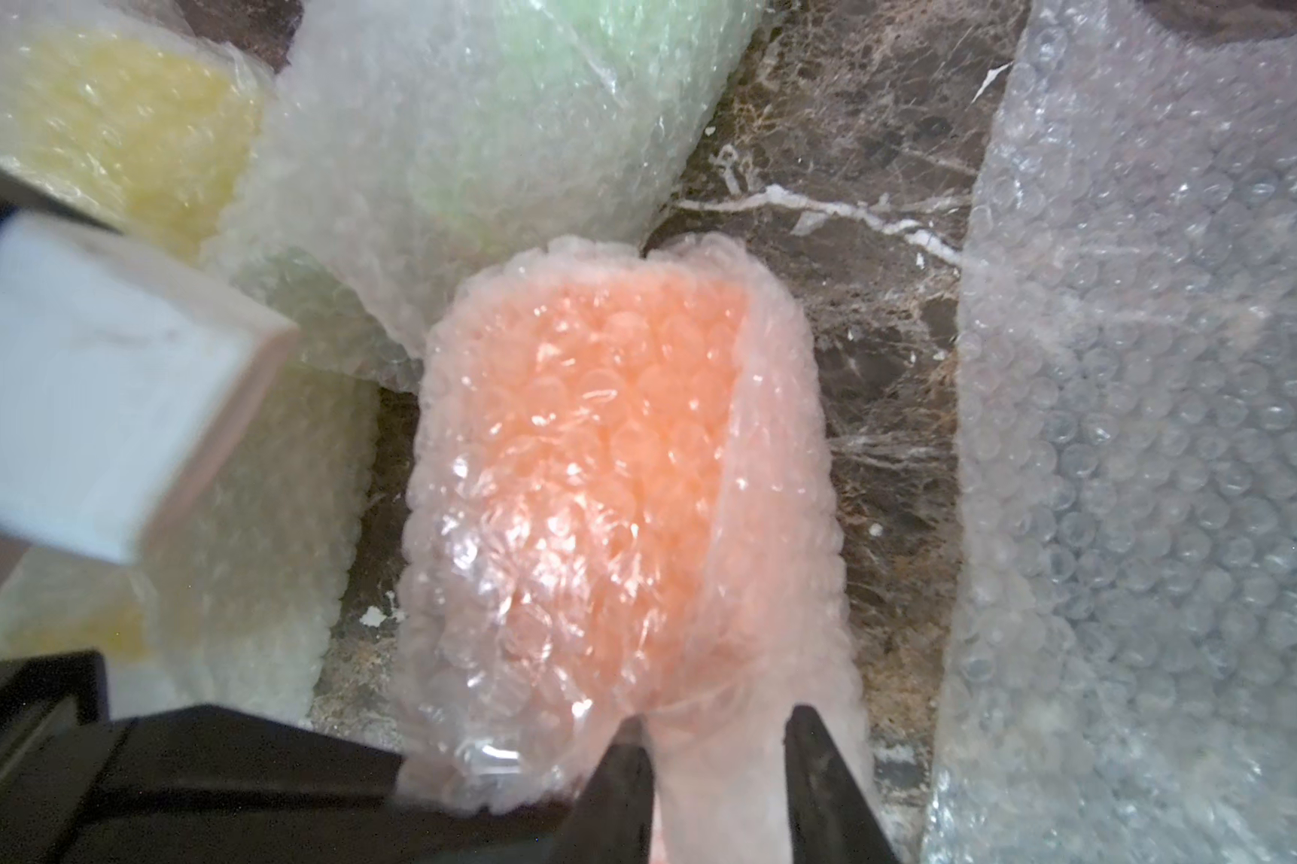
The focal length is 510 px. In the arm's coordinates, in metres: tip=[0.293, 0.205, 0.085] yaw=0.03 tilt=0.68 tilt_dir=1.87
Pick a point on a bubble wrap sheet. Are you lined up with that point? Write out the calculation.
Bubble wrap sheet: at (1191, 719)
Spot straight below the gripper: (769, 660)
Offset right in the picture ≈ 0.117 m
Offset up in the picture ≈ -0.010 m
Picture right, in the arm's axes = (cos(yaw), sin(yaw)) = (cos(0.03), sin(0.03)) = (1.000, 0.030)
Picture up, in the arm's axes = (-sin(yaw), cos(yaw)) = (-0.030, 1.000)
Move = offset right · picture right + offset up · picture up = 0.117 · (1.000, 0.030) + (-0.010) · (-0.030, 1.000) = (0.117, -0.006) m
New position = tip + move = (0.293, 0.205) + (0.117, -0.006) = (0.410, 0.199) m
Distance to move = √(0.117² + (-0.006)²) = 0.117 m
Lined up (within 0.02 m)? 0.117 ≥ 0.02, so no
